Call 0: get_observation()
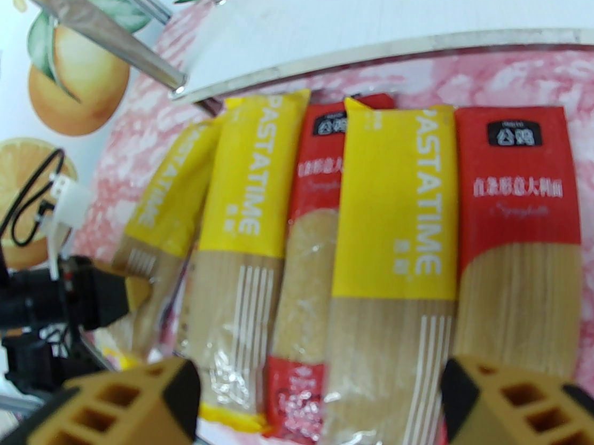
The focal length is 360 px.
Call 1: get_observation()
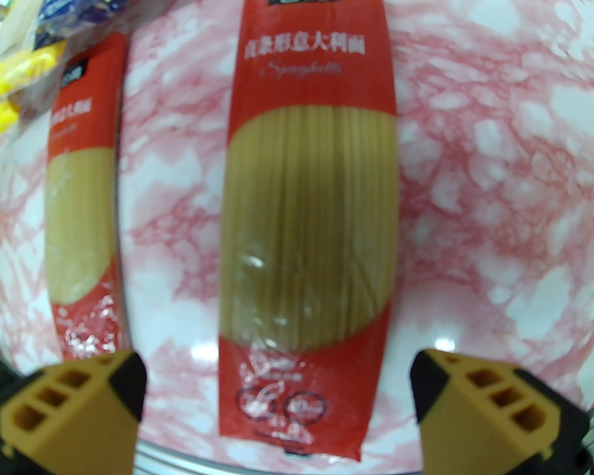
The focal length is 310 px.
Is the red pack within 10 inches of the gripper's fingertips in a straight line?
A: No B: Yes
B
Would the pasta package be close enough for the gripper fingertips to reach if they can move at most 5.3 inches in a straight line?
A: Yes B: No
A
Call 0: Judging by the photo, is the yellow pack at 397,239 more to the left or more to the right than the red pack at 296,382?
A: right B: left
A
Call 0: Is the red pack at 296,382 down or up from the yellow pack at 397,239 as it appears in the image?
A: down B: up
A
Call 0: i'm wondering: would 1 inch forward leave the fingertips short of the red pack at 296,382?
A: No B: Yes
B
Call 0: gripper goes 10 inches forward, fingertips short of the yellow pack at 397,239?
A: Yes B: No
B
